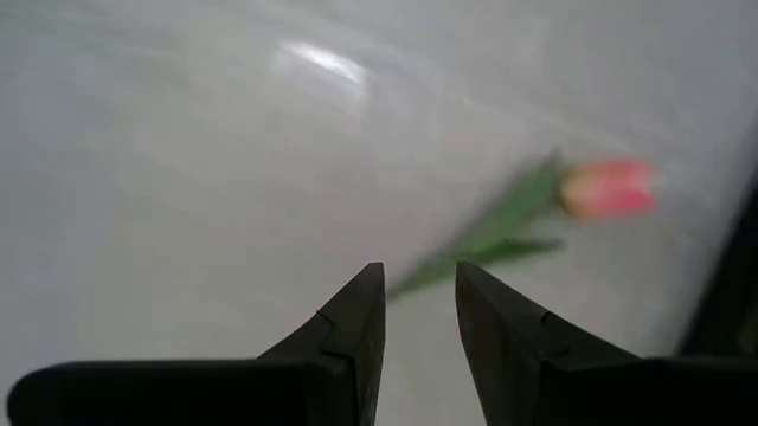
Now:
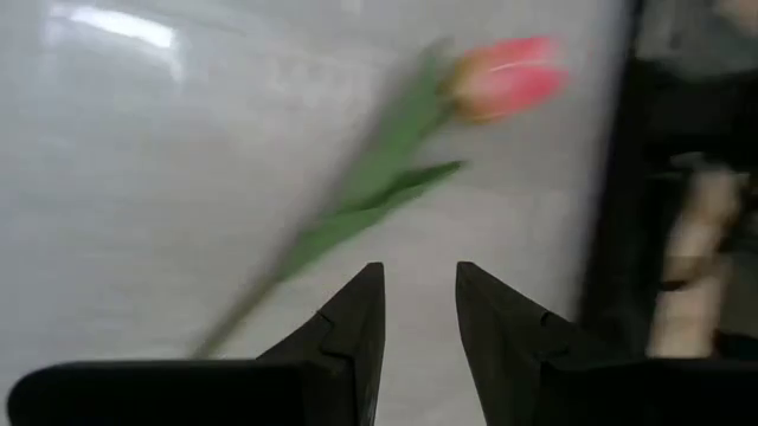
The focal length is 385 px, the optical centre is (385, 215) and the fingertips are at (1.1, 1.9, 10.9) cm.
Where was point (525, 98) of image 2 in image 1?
[617, 207]
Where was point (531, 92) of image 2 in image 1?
[626, 201]
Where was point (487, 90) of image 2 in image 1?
[587, 193]
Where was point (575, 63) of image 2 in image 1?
[674, 188]
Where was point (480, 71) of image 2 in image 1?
[583, 179]
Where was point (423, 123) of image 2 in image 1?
[532, 208]
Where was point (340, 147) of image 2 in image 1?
[464, 212]
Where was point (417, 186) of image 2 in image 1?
[520, 253]
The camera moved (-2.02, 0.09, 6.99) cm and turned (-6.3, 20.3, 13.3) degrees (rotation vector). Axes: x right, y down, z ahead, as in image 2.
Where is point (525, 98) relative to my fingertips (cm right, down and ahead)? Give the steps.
Same point in image 1: (617, 207)
Lens distortion: small
With the camera's turn undone = (617, 207) rotated by (6.3, -20.3, -13.3) degrees = (450, 135)
Parallax in x = 450 - 525 = -75 px
Pixels from centre = 450 - 385 = 65 px
Depth = (focal length × move right - pixels from centre × move ahead) / parallax = (385 × (-2.02) - 65 × 6.99) / (-75) = (-777.7 - 454.35) / (-75) = -1232.05 / (-75) = 16.4 cm
Right of the camera = (x - centre x) × depth / focal length = (525 - 385) × 16.4 / 385 = 6.0 cm
Down from the camera = (y - centre y) × depth / focal length = (98 - 215) × 16.4 / 385 = -5.0 cm
From the fingertips = (right, down, depth) - fingertips = (6.0, -5.0, 16.4) - (1.1, 1.9, 10.9) = (4.9, -6.9, 5.5) cm
Between the fingers? no
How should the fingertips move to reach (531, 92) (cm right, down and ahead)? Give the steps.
Same point in image 1: (626, 201)
Lens distortion: small
With the camera's turn undone = (626, 201) rotated by (6.3, -20.3, -13.3) degrees = (455, 129)
Parallax in x = 455 - 531 = -76 px
Pixels from centre = 455 - 385 = 70 px
Depth = (focal length × move right - pixels from centre × move ahead) / parallax = (385 × (-2.02) - 70 × 6.99) / (-76) = (-777.7 - 489.3) / (-76) = -1267 / (-76) = 16.7 cm
Right of the camera = (x - centre x) × depth / focal length = (531 - 385) × 16.7 / 385 = 6.3 cm
Down from the camera = (y - centre y) × depth / focal length = (92 - 215) × 16.7 / 385 = -5.3 cm
From the fingertips = (right, down, depth) - fingertips = (6.3, -5.3, 16.7) - (1.1, 1.9, 10.9) = (5.2, -7.2, 5.8) cm
Between the fingers? no
